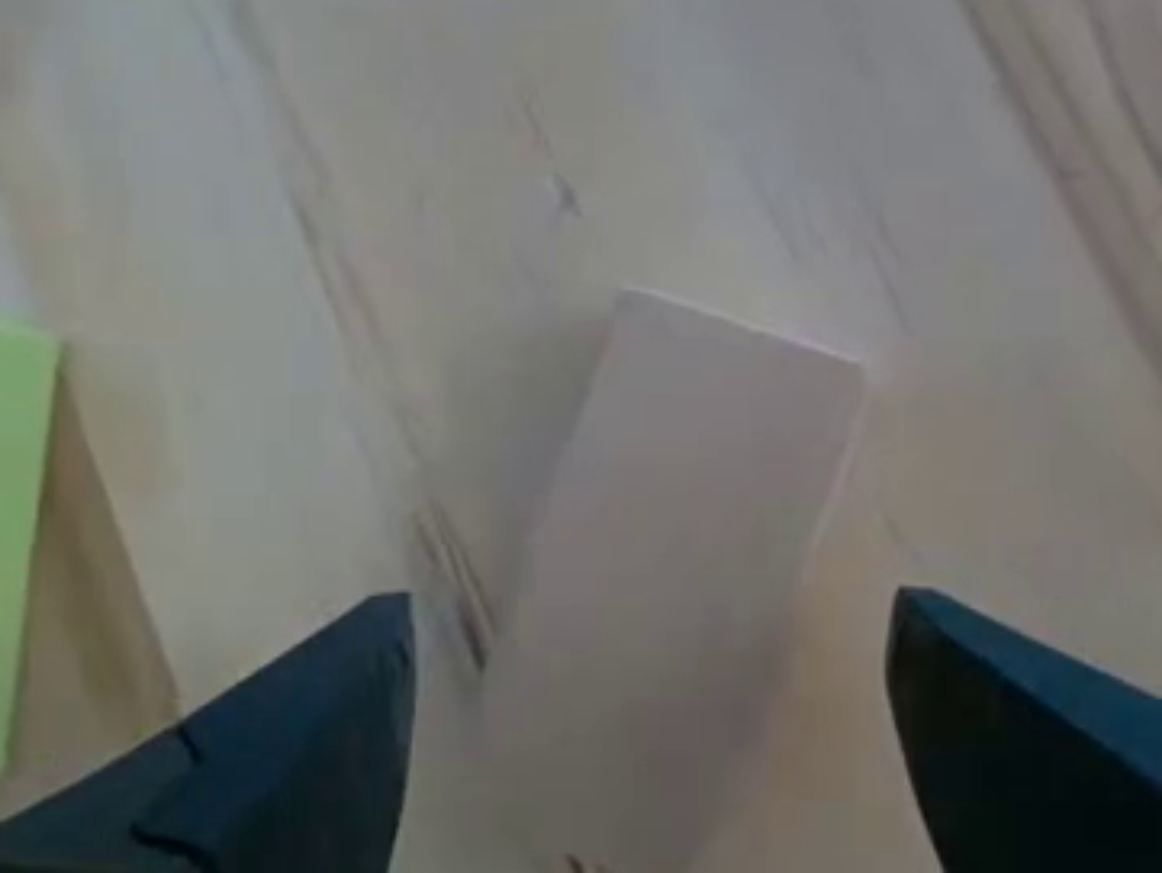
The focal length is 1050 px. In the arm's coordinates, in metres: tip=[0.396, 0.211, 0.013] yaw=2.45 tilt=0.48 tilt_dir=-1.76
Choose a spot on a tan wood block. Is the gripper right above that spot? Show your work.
Tan wood block: at (664, 581)
Where the gripper would land: (674, 629)
Gap right in the image ~ -0.001 m
Gap up in the image ~ 0.006 m
Image right, in the arm's axes = (cos(yaw), sin(yaw)) = (cos(2.45), sin(2.45)) = (-0.770, 0.638)
Image up, in the arm's axes = (-sin(yaw), cos(yaw)) = (-0.638, -0.770)
Move = gap right * image right + gap up * image up = -0.001 * (-0.770, 0.638) + 0.006 * (-0.638, -0.770) = (-0.003, -0.005) m
Target = tip + move = (0.396, 0.211) + (-0.003, -0.005) = (0.393, 0.206) m
Length of the move = sqrt((-0.003)**2 + (-0.005)**2) = 0.006 m
Lined up (within 0.02 m)? 0.006 < 0.02, so yes
